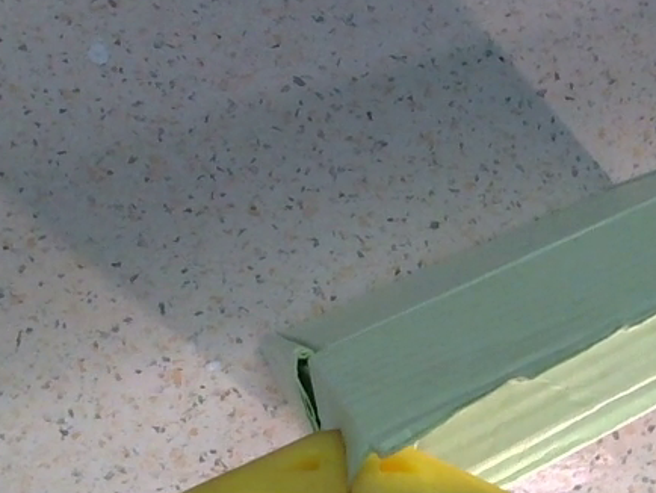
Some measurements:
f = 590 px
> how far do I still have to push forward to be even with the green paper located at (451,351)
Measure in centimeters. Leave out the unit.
1.2
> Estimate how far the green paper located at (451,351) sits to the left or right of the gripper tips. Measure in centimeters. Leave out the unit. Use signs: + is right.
+1.7
